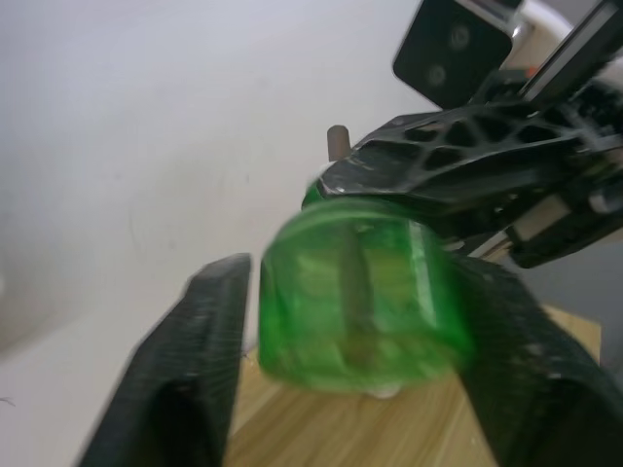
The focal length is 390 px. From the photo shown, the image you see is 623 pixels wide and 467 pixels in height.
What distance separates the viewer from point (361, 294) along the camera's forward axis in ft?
0.243

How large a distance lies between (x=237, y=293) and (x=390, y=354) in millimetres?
33

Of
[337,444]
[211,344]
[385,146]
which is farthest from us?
[337,444]

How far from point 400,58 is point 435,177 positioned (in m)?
0.080

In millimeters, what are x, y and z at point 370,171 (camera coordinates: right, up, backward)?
(13, 13, -85)

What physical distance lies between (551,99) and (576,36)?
1.6 cm

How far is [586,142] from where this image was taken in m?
0.096

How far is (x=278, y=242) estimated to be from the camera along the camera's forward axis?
0.084m

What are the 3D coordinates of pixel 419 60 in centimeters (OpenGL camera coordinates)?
(3.9, 6.3, -14.0)

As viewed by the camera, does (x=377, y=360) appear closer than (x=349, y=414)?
Yes

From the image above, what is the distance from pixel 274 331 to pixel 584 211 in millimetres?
88

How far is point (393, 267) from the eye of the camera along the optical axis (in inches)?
3.02

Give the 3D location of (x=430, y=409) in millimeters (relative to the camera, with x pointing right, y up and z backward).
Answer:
(108, -161, -348)

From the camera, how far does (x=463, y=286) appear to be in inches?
3.09

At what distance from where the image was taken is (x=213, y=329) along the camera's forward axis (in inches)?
2.64

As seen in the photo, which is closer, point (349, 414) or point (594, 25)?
point (594, 25)

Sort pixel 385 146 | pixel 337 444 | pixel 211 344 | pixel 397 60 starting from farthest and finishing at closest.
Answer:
pixel 337 444 → pixel 397 60 → pixel 385 146 → pixel 211 344

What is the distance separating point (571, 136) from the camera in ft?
0.313

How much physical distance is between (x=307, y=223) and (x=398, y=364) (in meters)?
0.034

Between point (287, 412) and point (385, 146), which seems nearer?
point (385, 146)

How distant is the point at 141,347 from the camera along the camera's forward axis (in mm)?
66

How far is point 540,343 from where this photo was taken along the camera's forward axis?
6.2 cm
